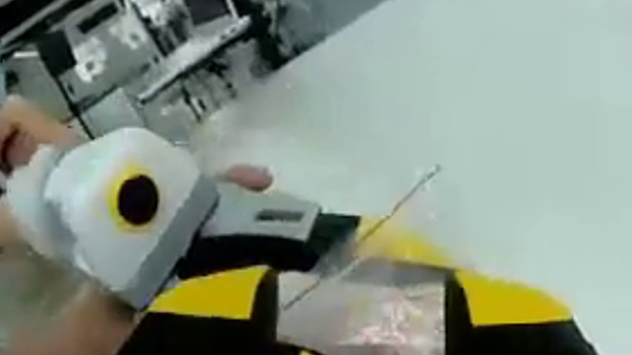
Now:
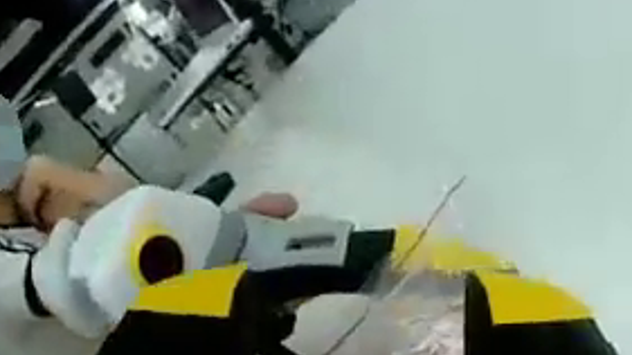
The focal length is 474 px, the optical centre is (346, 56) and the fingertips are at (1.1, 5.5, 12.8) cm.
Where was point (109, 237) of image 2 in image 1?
[92, 167]
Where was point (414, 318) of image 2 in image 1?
[363, 298]
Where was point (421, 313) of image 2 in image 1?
[372, 294]
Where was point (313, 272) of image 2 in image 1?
[277, 244]
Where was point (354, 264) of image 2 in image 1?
[315, 240]
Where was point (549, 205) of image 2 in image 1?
[522, 218]
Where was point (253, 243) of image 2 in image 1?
[223, 209]
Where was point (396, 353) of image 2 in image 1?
[342, 328]
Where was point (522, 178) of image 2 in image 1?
[498, 193]
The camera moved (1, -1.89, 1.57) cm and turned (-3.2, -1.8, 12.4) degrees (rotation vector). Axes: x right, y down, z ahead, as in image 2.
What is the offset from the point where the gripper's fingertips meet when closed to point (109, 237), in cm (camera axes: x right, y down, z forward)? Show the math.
Same point in image 1: (92, 167)
Lens distortion: too large to triangulate
Depth ≈ 17.1 cm
Right of the camera ≈ -10.0 cm
Down from the camera ≈ 7.6 cm
From the fingertips = (right, down, depth) - fingertips = (-10.0, 7.6, 17.1) - (1.1, 5.5, 12.8) = (-11.1, 2.1, 4.3) cm
If I closed now, would that point be between the fingertips? no
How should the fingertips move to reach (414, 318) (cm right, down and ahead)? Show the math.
Same point in image 1: (363, 298)
Lens distortion: too large to triangulate
Depth ≈ 15.5 cm
Right of the camera ≈ 2.5 cm
Down from the camera ≈ 9.7 cm
From the fingertips = (right, down, depth) - fingertips = (2.5, 9.7, 15.5) - (1.1, 5.5, 12.8) = (1.4, 4.2, 2.7) cm
If I closed now, would that point be between the fingertips? no
